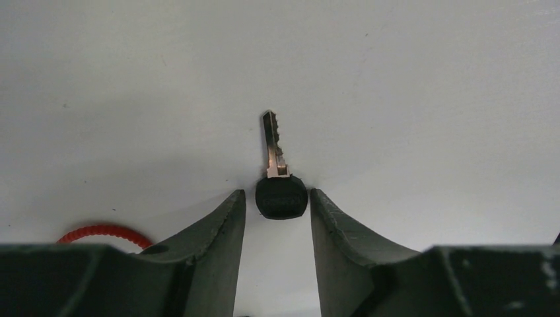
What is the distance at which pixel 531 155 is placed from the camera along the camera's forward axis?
0.449 ft

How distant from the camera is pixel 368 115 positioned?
12.1 centimetres

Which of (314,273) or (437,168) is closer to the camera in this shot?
(437,168)

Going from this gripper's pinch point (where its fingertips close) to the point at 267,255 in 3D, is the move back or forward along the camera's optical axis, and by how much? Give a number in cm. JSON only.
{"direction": "forward", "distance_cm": 3.9}

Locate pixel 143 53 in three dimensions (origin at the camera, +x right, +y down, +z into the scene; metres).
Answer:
(-0.050, -0.039, 0.102)

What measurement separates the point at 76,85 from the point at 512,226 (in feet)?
0.793

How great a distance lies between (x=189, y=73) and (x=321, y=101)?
0.053 meters

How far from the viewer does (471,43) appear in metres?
0.102

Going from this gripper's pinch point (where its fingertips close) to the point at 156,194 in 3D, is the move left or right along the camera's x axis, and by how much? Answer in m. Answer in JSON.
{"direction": "left", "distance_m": 0.064}

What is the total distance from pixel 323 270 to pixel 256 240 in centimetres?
8.4

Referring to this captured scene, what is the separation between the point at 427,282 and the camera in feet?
0.121

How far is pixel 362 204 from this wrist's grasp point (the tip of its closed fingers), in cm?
4.8

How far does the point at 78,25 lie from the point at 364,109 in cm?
10.9

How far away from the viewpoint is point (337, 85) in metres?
0.112

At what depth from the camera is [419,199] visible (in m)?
0.155

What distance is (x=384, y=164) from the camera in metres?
0.139

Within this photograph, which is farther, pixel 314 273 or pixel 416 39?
pixel 314 273

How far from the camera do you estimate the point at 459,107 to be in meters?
0.119

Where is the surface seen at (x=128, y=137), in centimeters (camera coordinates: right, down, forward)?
(-6.9, -1.0, 12.6)

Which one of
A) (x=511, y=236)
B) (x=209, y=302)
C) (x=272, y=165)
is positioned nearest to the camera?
(x=209, y=302)

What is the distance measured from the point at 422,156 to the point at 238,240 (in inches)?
3.73

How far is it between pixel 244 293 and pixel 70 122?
0.559 ft

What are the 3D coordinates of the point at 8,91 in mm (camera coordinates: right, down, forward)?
(-108, -27, 111)

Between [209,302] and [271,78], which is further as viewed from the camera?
[271,78]

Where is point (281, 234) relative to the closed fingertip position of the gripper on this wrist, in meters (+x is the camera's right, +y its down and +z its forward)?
(0.002, 0.028, 0.024)

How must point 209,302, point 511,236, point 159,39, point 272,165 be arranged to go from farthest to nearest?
point 511,236, point 272,165, point 159,39, point 209,302

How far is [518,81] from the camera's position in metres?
0.112
